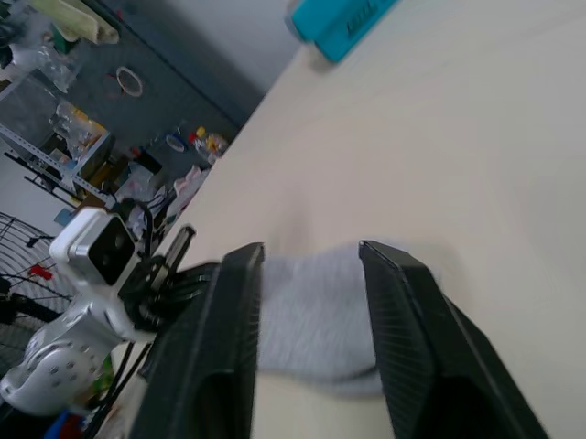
Between the point at <103, 23> and the point at <338, 84>, the greater distance from the camera belongs to the point at <103, 23>.
The vector from the point at <103, 23> to the point at <59, 358> has a length of 91.3 centimeters.
Seen from the camera, the point at <22, 378> lies at a depth of 28.2 centimeters.
The point at <446, 300> sits 6.9 centimeters from the camera.
The depth of the point at <122, 41> exceeds that of the point at <169, 255> by 68.6 centimeters.
